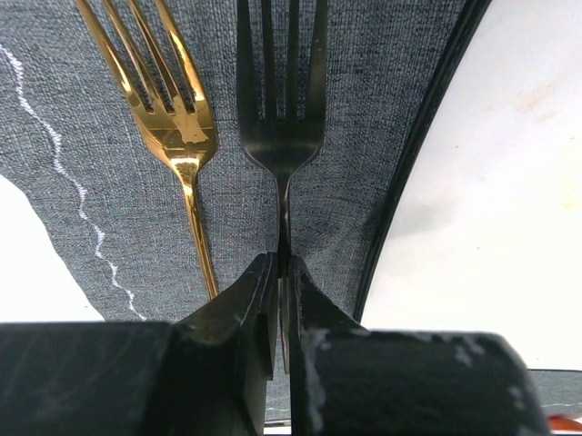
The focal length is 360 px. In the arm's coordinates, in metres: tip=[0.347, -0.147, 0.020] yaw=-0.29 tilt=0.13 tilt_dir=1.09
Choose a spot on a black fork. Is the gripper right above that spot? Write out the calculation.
Black fork: at (283, 145)
Going straight down, the gripper lands at: (284, 250)
Offset right in the image ≈ 0.001 m
Offset up in the image ≈ 0.055 m
Image right, in the arm's axes = (cos(yaw), sin(yaw)) = (cos(-0.29), sin(-0.29)) = (0.958, -0.286)
Image up, in the arm's axes = (-sin(yaw), cos(yaw)) = (0.286, 0.958)
Move = offset right × image right + offset up × image up = 0.001 × (0.958, -0.286) + 0.055 × (0.286, 0.958) = (0.017, 0.052) m
Target = tip + move = (0.347, -0.147) + (0.017, 0.052) = (0.364, -0.095) m
Distance to move = √(0.017² + 0.052²) = 0.055 m
Lined up (within 0.02 m)? 0.055 ≥ 0.02, so no
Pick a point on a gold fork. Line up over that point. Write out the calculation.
Gold fork: at (177, 117)
Going straight down, the gripper lands at: (284, 250)
Offset right in the image ≈ -0.031 m
Offset up in the image ≈ 0.064 m
Image right, in the arm's axes = (cos(yaw), sin(yaw)) = (cos(-0.29), sin(-0.29)) = (0.958, -0.286)
Image up, in the arm's axes = (-sin(yaw), cos(yaw)) = (0.286, 0.958)
Move = offset right × image right + offset up × image up = -0.031 × (0.958, -0.286) + 0.064 × (0.286, 0.958) = (-0.011, 0.070) m
Target = tip + move = (0.347, -0.147) + (-0.011, 0.070) = (0.336, -0.077) m
Distance to move = √((-0.011)² + 0.070²) = 0.071 m
Already lined up (within 0.02 m)? 0.071 ≥ 0.02, so no
